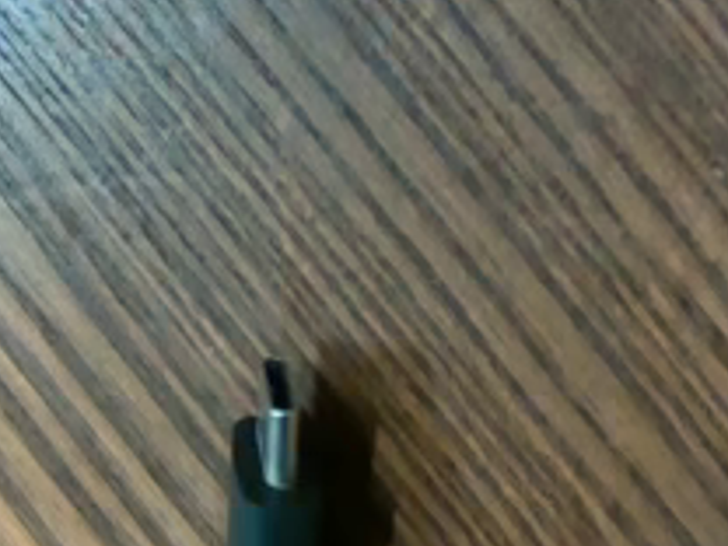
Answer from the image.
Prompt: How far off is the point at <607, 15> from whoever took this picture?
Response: About 0.073 m.

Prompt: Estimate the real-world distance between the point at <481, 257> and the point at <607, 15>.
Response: About 0.019 m.

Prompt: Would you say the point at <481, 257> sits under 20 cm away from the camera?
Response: Yep.

